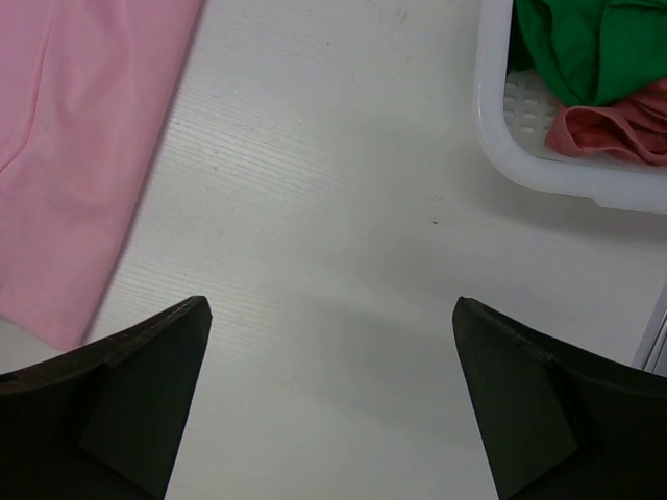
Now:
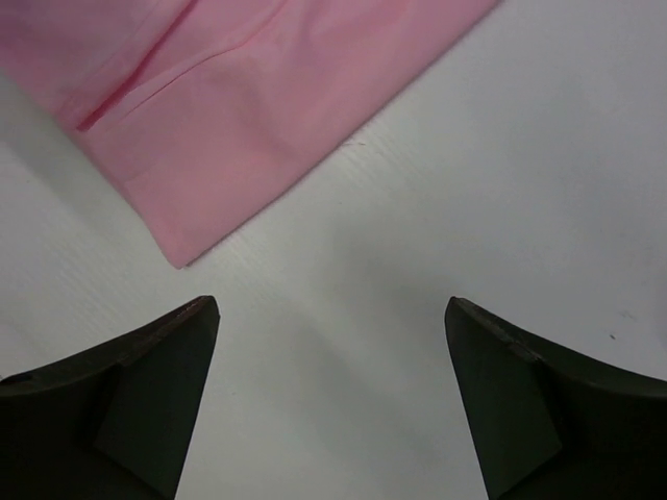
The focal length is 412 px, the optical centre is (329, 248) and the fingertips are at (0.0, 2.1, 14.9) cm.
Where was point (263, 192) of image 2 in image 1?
[102, 252]
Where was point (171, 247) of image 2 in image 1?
[53, 336]
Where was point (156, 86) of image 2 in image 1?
out of view
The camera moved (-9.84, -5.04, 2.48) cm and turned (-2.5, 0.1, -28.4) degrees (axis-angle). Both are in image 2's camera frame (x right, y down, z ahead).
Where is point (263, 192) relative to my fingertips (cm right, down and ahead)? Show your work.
Match in image 1: (102, 252)
Lens distortion: small
With the camera's turn undone = (102, 252) rotated by (2.5, -0.1, 28.4) degrees = (130, 125)
Disparity in x = 130 - 263 = -133 px
Pixels from centre = 130 - 329 = -199 px
Depth = (focal length * move right - pixels from centre * move ahead) / disparity = (412 * (-9.84) - (-199) * 2.48) / (-133) = (-4054.08 - (-493.52)) / (-133) = -3560.56 / (-133) = 26.8 cm
Right of the camera = (x - centre x) * depth / focal length = (263 - 329) * 26.8 / 412 = -4.3 cm
Down from the camera = (y - centre y) * depth / focal length = (192 - 248) * 26.8 / 412 = -3.6 cm
Offset = (right, down, depth) - fingertips = (-4.3, -3.6, 26.8) - (0.0, 2.1, 14.9) = (-4.3, -5.7, 11.9) cm
If I closed now, would that point be between the fingertips? no
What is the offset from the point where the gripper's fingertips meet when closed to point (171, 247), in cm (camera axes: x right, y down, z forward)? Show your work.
Match in image 1: (53, 336)
Lens distortion: small
With the camera's turn undone = (53, 336) rotated by (2.5, -0.1, 28.4) degrees = (48, 177)
Disparity in x = 48 - 171 = -123 px
Pixels from centre = 48 - 329 = -281 px
Depth = (focal length * move right - pixels from centre * move ahead) / disparity = (412 * (-9.84) - (-281) * 2.48) / (-123) = (-4054.08 - (-696.88)) / (-123) = -3357.2 / (-123) = 27.3 cm
Right of the camera = (x - centre x) * depth / focal length = (171 - 329) * 27.3 / 412 = -10.5 cm
Down from the camera = (y - centre y) * depth / focal length = (247 - 248) * 27.3 / 412 = -0.1 cm
Offset = (right, down, depth) - fingertips = (-10.5, -0.1, 27.3) - (0.0, 2.1, 14.9) = (-10.5, -2.2, 12.4) cm
If I closed now, would that point be between the fingertips? no
